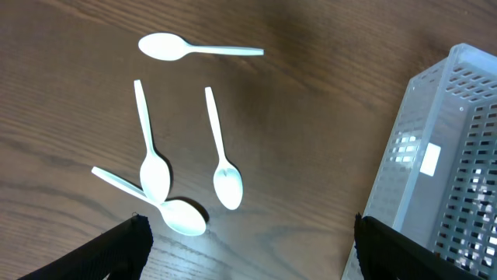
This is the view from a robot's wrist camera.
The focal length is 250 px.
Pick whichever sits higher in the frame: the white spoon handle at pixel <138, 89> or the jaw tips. The white spoon handle at pixel <138, 89>
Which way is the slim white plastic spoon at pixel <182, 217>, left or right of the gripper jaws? Left
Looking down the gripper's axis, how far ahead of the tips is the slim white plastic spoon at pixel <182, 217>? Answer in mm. 179mm
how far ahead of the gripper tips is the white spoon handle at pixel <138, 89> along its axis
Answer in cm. 26.7cm
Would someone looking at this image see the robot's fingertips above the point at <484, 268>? Yes
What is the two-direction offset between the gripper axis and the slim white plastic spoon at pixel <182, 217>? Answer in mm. Left 90mm / down 163mm
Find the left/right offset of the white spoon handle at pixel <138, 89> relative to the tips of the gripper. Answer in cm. Left 15.4cm
